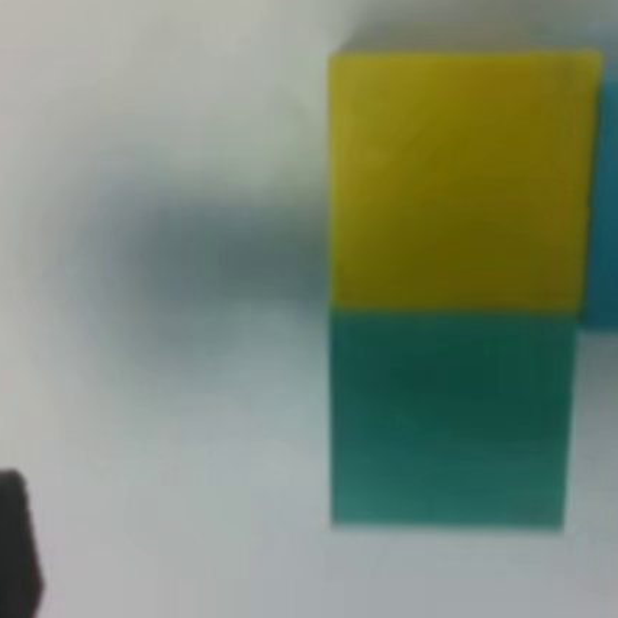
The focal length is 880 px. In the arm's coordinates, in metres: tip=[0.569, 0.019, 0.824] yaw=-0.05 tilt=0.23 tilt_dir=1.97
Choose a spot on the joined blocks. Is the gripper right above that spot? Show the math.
Joined blocks: at (460, 293)
Going straight down, the gripper lands at: (371, 439)
Gap right in the image ≈ 0.013 m
Gap up in the image ≈ 0.025 m
Image right, in the arm's axes = (cos(yaw), sin(yaw)) = (cos(-0.05), sin(-0.05)) = (0.999, -0.050)
Image up, in the arm's axes = (-sin(yaw), cos(yaw)) = (0.050, 0.999)
Move = gap right × image right + gap up × image up = 0.013 × (0.999, -0.050) + 0.025 × (0.050, 0.999) = (0.014, 0.024) m
Target = tip + move = (0.569, 0.019) + (0.014, 0.024) = (0.583, 0.043) m
Length of the move = √(0.014² + 0.024²) = 0.028 m
Lined up (within 0.02 m)? 0.028 ≥ 0.02, so no
